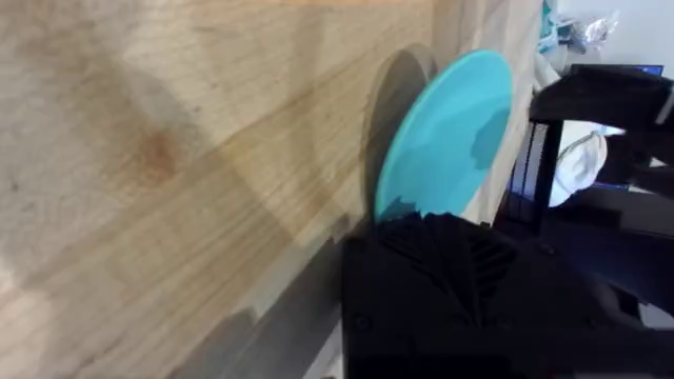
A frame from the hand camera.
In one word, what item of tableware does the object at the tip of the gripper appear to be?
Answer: Plate
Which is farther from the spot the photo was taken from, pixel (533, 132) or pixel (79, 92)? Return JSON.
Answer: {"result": "pixel (533, 132)"}
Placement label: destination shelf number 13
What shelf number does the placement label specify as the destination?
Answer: The placement label specifies shelf number 13.
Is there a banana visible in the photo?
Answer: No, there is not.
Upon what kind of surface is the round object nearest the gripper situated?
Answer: On a wooden surface.
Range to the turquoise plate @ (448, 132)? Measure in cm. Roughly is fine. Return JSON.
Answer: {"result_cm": 20}
